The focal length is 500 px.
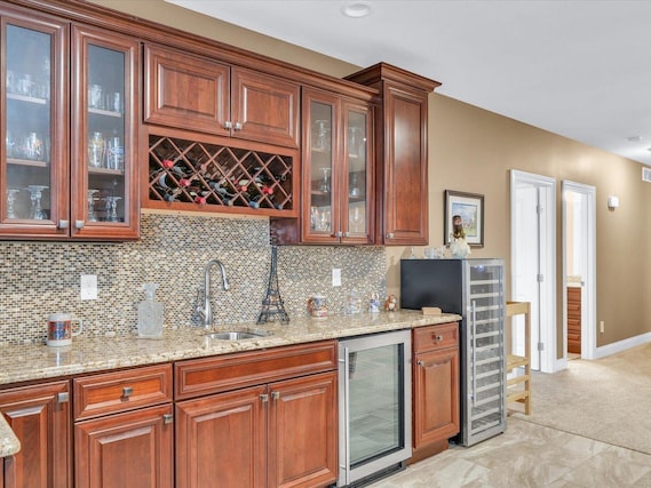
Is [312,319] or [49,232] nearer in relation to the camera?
[49,232]

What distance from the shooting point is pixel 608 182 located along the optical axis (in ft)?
21.5

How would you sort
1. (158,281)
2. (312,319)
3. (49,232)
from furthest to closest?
1. (312,319)
2. (158,281)
3. (49,232)

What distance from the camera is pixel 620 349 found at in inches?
263

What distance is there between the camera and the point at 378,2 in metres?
2.72

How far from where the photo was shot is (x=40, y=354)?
2.00 m

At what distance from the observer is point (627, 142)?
19.7 ft

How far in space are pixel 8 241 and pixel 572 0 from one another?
10.0 ft

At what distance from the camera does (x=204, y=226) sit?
2.84m

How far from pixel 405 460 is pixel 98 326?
1.93 m

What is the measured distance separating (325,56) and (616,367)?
484 centimetres

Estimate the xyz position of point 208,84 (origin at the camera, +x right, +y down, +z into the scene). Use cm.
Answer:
(-59, -81, 253)

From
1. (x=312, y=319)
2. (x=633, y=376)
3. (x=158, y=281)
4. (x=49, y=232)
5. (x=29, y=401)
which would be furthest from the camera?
(x=633, y=376)

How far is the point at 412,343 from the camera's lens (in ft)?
10.1

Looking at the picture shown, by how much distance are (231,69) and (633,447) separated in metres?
3.52

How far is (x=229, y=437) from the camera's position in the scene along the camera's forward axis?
7.39 feet

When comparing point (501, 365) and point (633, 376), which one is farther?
point (633, 376)

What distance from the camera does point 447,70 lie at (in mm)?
3738

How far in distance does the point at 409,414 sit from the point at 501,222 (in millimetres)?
2506

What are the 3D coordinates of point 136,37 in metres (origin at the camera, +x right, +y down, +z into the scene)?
(-0.87, -0.95, 2.30)

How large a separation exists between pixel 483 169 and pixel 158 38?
3.24m

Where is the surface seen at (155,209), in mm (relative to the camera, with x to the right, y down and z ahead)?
(-807, -162, 2366)

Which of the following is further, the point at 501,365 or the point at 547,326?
the point at 547,326
